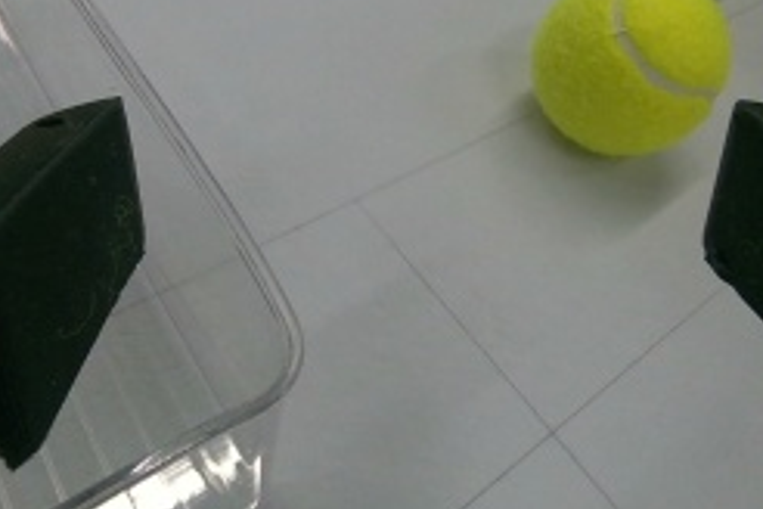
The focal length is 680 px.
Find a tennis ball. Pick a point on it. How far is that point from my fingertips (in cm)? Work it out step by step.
Where the fingertips would meet: pixel (410, 163), depth ~ 10.8 cm
Tennis ball: pixel (631, 48), depth ~ 20.9 cm
Ahead = object depth - fingertip depth = 20.9 - 10.8 = 10.1 cm
Right of the fingertips ~ 7.3 cm
Down from the fingertips ~ -4.0 cm
Total distance = sqrt(ahead**2 + right**2 + down**2) = sqrt(10.1**2 + 7.3**2 + (-4.0)**2) = 13.1 cm
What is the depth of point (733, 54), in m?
0.314
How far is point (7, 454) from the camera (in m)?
0.069
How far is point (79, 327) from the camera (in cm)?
8.1
